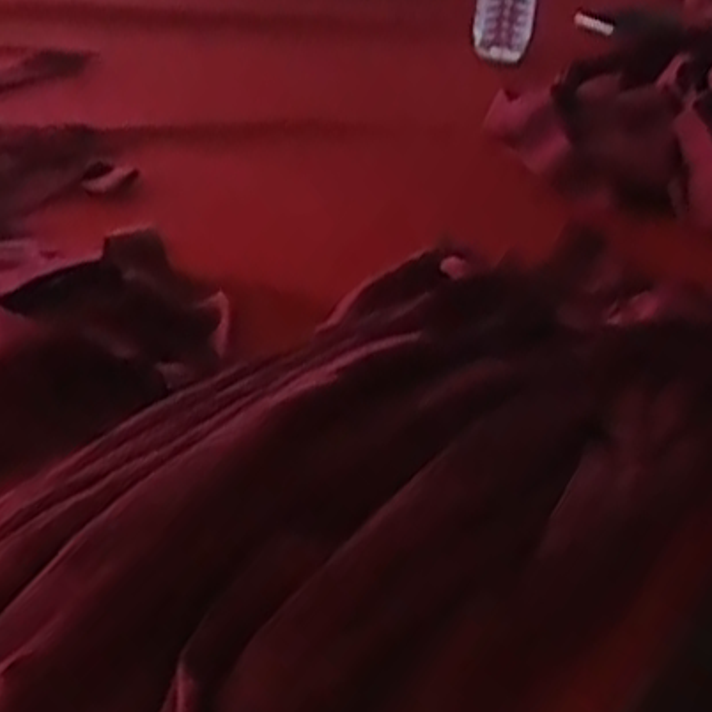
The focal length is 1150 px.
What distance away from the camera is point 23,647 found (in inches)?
17.15

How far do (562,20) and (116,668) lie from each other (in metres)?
1.52

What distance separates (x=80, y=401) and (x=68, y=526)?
22.5 centimetres

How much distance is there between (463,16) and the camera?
5.038 ft

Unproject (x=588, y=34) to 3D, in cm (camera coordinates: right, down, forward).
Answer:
(34.7, -47.8, 172.0)

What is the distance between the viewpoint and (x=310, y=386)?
0.58 m

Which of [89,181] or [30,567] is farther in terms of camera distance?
[89,181]

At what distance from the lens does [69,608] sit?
447mm

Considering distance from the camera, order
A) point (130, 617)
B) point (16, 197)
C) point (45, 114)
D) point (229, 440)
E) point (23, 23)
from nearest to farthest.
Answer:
point (130, 617)
point (229, 440)
point (16, 197)
point (45, 114)
point (23, 23)

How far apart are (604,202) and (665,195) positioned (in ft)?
0.25

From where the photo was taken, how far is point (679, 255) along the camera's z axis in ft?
3.45

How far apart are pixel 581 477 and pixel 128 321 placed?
0.964 ft

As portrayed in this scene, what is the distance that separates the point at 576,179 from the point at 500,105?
190 millimetres

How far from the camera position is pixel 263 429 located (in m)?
0.56

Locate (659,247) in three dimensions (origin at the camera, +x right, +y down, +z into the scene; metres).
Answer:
(0.281, -0.101, 1.062)

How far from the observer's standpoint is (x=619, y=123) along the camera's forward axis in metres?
1.15

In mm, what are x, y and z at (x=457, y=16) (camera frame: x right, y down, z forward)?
(136, -453, 1550)

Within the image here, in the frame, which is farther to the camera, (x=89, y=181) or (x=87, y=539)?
(x=89, y=181)

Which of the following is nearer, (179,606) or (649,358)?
(179,606)

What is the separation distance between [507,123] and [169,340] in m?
0.56

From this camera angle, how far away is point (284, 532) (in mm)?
517

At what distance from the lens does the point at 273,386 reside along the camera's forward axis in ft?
1.94

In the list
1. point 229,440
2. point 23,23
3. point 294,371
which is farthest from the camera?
point 23,23
